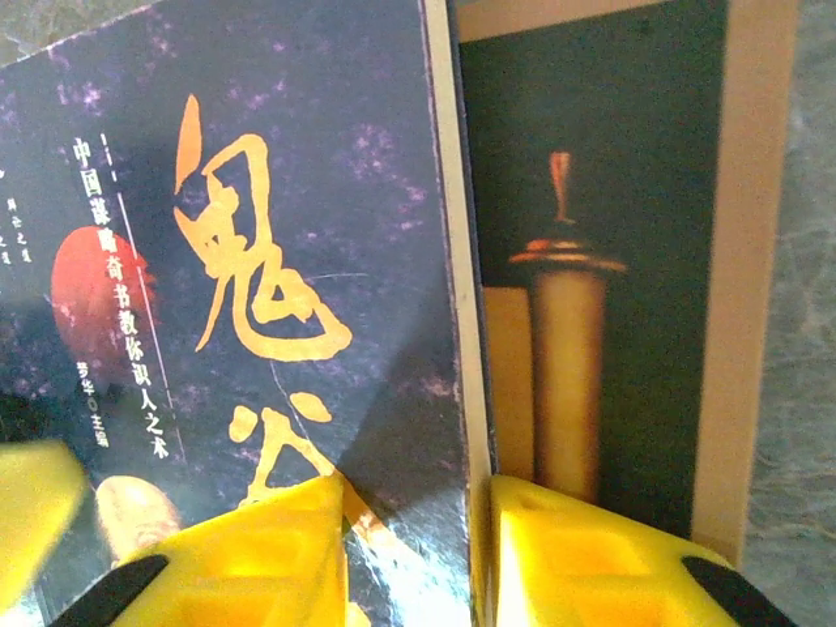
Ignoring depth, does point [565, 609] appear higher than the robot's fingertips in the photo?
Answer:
No.
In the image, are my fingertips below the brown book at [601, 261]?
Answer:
Yes.
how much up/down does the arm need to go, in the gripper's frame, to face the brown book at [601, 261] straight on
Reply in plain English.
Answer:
Just 4.6 cm up.
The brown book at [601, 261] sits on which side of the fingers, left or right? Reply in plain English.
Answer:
Going by the photo, right.
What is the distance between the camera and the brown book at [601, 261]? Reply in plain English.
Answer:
The depth is 7.4 cm.
